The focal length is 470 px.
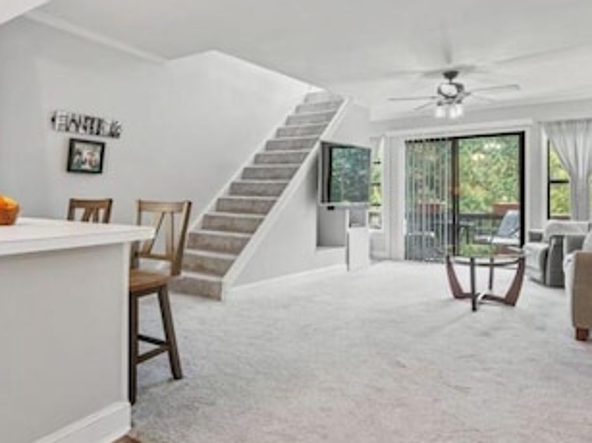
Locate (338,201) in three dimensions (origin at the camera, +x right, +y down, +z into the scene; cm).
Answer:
(47, -28, 601)

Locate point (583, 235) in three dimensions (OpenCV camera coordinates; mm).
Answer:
(2921, 122, 5326)

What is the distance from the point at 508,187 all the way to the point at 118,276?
22.1 feet

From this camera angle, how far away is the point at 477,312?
4.29 metres

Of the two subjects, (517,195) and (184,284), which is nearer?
(184,284)

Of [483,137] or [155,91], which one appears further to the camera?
[483,137]

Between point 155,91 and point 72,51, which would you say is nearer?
point 72,51

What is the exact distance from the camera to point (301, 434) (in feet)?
6.75

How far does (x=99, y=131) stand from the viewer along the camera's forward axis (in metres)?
4.05

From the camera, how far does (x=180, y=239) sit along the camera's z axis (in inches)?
104

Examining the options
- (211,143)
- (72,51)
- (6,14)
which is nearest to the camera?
(6,14)

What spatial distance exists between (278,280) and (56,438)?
11.5 ft

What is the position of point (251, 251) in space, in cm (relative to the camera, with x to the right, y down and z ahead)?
(-49, 29, 472)

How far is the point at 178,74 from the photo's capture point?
4.99 metres

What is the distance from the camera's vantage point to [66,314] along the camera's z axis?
66.6 inches

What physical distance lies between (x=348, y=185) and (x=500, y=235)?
8.45 ft

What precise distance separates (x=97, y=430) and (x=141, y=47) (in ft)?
11.8

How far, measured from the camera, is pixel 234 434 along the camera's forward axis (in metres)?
2.02

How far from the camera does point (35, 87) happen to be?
3.49m

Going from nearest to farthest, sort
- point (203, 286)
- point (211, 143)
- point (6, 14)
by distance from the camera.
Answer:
point (6, 14)
point (203, 286)
point (211, 143)

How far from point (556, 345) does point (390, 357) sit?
3.93 feet

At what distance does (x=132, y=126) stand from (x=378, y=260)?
4.59m

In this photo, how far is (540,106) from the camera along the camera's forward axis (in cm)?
699
